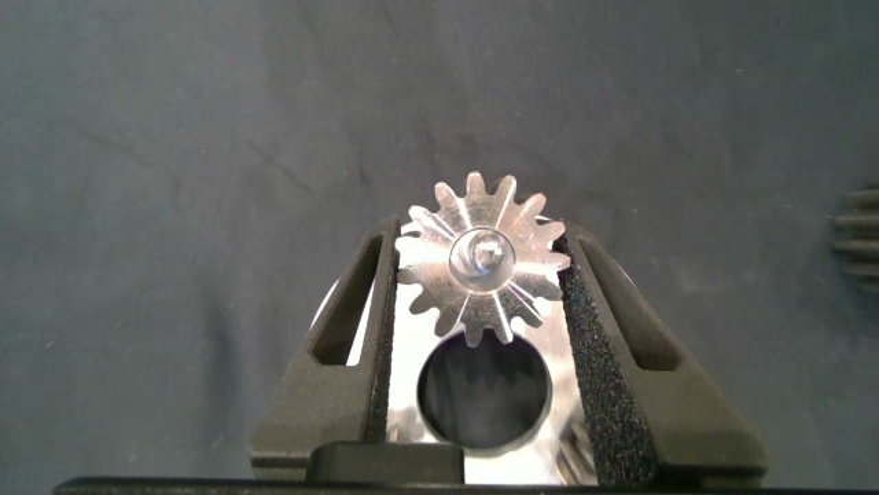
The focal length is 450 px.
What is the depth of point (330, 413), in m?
0.07
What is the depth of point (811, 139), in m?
0.18
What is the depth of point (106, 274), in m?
0.17
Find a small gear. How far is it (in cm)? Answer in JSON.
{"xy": [486, 266], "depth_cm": 11.0}
